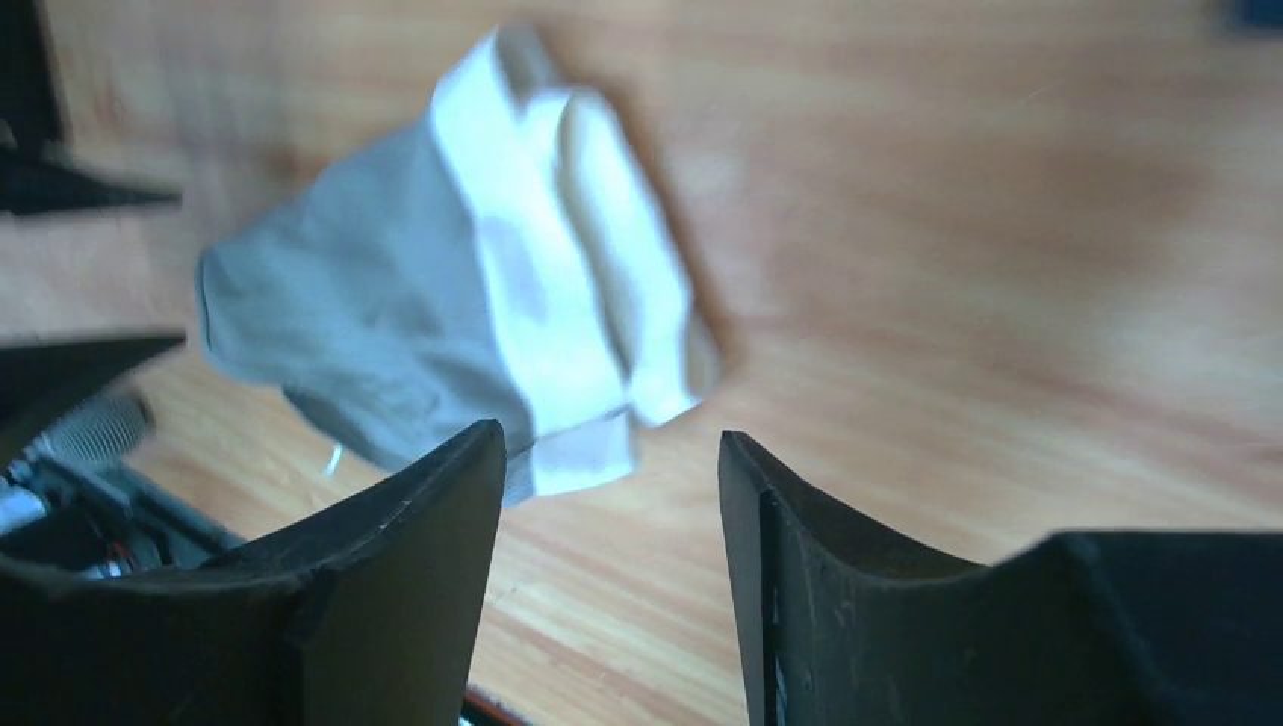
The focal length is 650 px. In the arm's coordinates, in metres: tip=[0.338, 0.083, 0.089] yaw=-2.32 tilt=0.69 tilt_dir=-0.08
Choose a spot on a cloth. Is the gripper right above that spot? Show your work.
Cloth: pixel (456, 291)
Where the gripper would land: (719, 348)
Offset right in the picture ≈ -0.086 m
Offset up in the picture ≈ 0.014 m
Picture right, in the arm's axes = (cos(yaw), sin(yaw)) = (cos(-2.32), sin(-2.32)) = (-0.681, -0.732)
Picture up, in the arm's axes = (-sin(yaw), cos(yaw)) = (0.732, -0.681)
Move = offset right × picture right + offset up × picture up = -0.086 × (-0.681, -0.732) + 0.014 × (0.732, -0.681) = (0.069, 0.053) m
Goal = tip + move = (0.338, 0.083) + (0.069, 0.053) = (0.407, 0.136) m
Length of the move = √(0.069² + 0.053²) = 0.087 m
Lined up (within 0.02 m)? 0.087 ≥ 0.02, so no
